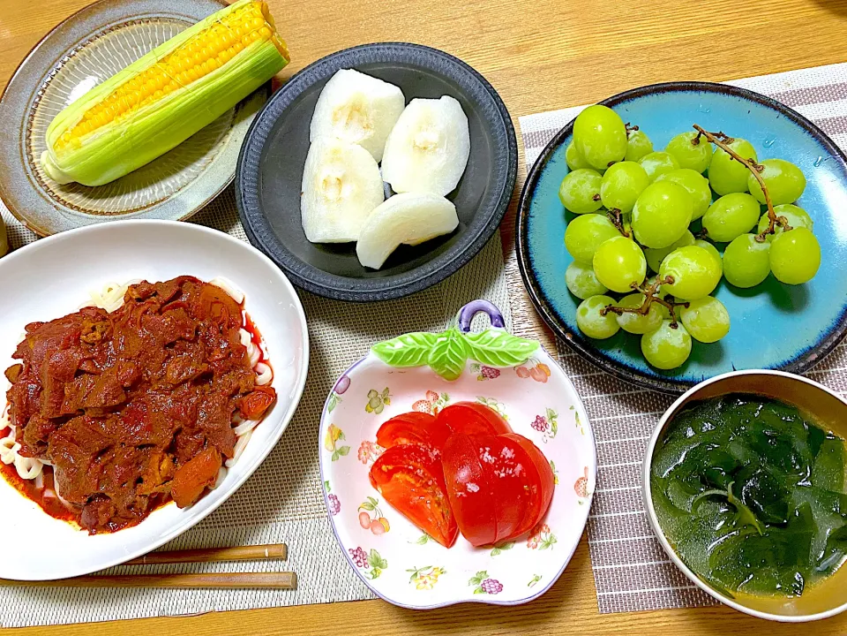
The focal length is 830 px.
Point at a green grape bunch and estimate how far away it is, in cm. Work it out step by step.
Location: (670, 237)
Edges: (566, 229), (813, 234)
Size in pixels = sqrt((813 - 566)**2 + (234 - 229)**2) = 247 px
Actual size ~ 13.7 cm
Distance = focal length * actual size / size in pixels = 830 * 13.7 / 247 = 46.0 cm
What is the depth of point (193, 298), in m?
0.526
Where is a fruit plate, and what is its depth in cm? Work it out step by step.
Location: (404, 542)
Edges: (351, 566), (565, 378)
Size in pixels = sqrt((565 - 351)**2 + (566 - 378)**2) = 285 px
Actual size ~ 16.2 cm
Distance = focal length * actual size / size in pixels = 830 * 16.2 / 285 = 47.2 cm
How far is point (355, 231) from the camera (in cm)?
51.3
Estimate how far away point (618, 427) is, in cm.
49.8
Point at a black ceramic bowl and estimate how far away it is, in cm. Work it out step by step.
Location: (288, 157)
Edges: (243, 223), (511, 123)
Size in pixels = sqrt((511 - 243)**2 + (223 - 123)**2) = 286 px
Actual size ~ 18.1 cm
Distance = focal length * actual size / size in pixels = 830 * 18.1 / 286 = 52.5 cm
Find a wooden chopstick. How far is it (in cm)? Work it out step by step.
Location: (214, 554)
Edges: (124, 564), (287, 550)
Size in pixels = sqrt((287 - 124)**2 + (564 - 550)**2) = 164 px
Actual size ~ 9.9 cm
Distance = focal length * actual size / size in pixels = 830 * 9.9 / 164 = 50.1 cm
